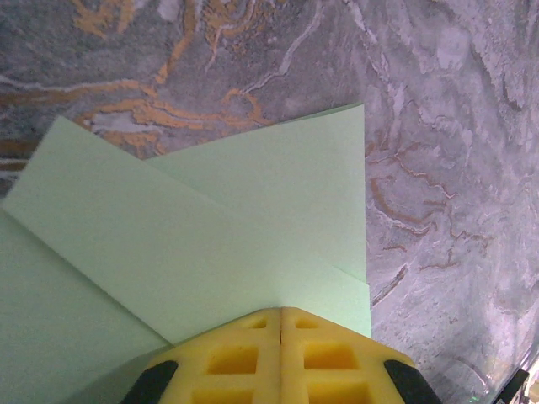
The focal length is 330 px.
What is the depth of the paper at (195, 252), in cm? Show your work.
Physical size ≈ 2.9 cm
Edges: (154, 329), (220, 206)
Size in the image = √((220 - 154)² + (329 - 206)²) = 140 px
Distance from the camera = focal length × physical size / size in the image = 330 × 2.9 / 140 = 6.8 cm
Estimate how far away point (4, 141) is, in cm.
4.7
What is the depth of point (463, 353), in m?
0.223
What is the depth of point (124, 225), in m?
0.061
